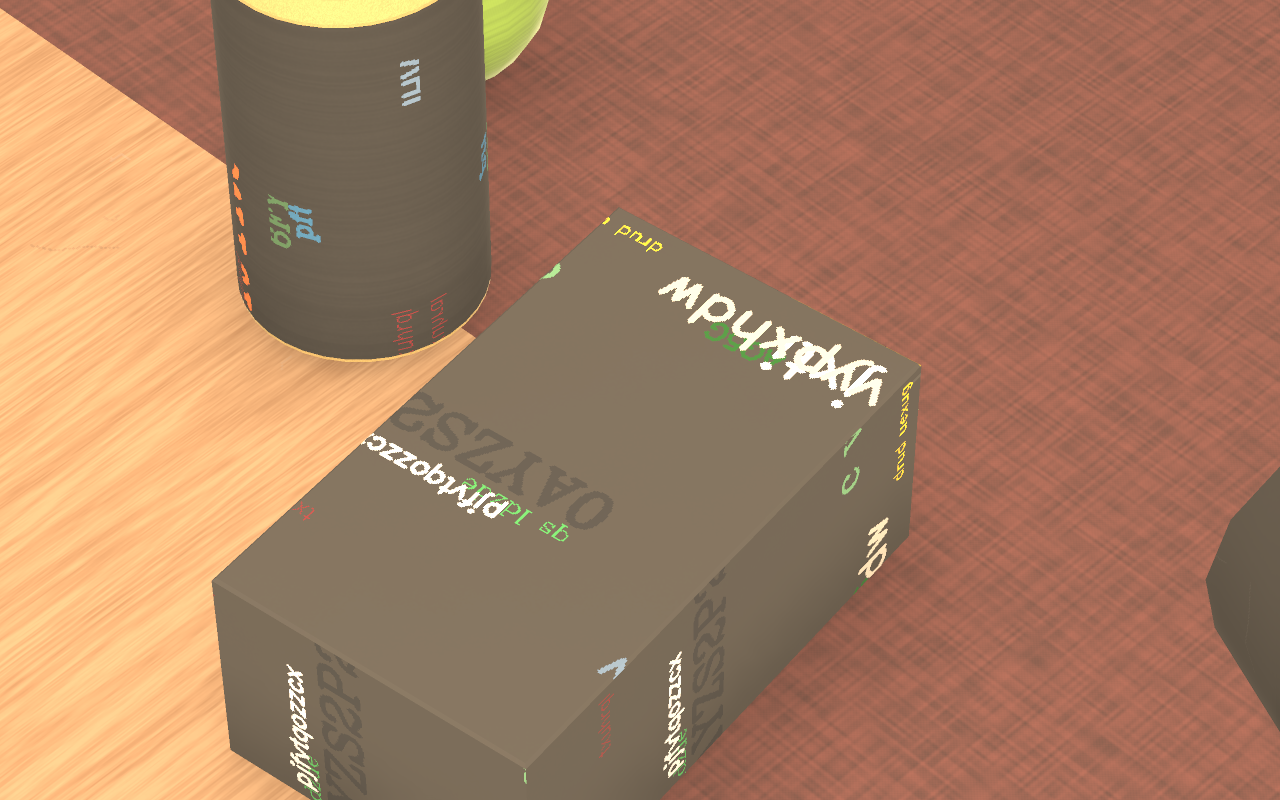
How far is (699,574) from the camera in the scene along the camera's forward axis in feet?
3.023

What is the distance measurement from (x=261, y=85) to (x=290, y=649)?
0.149 m

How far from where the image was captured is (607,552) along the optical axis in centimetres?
92.6

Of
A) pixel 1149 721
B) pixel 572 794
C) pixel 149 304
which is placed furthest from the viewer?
pixel 149 304

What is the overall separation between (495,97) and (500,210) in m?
0.045

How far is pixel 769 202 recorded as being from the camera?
109.8 centimetres

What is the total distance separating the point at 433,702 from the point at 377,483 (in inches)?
2.61

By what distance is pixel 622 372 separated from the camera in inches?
37.98

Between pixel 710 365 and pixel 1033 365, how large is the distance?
123mm

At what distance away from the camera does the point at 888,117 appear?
1.121 metres

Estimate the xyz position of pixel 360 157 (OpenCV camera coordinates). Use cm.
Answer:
(-6.8, -5.9, 99.6)

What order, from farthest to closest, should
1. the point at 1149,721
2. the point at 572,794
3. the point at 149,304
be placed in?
the point at 149,304
the point at 1149,721
the point at 572,794

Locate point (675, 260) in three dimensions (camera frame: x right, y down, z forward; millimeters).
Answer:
(9, -34, 991)

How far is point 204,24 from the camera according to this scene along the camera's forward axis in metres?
1.147

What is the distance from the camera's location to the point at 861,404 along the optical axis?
95.8cm

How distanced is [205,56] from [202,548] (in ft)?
0.604

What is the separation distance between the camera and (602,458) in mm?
946

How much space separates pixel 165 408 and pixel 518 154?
0.428 feet

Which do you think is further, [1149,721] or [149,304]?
[149,304]

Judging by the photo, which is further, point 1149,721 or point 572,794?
point 1149,721

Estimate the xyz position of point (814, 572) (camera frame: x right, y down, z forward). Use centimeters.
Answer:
(4.1, 4.1, 97.1)

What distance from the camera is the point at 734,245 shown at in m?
1.086
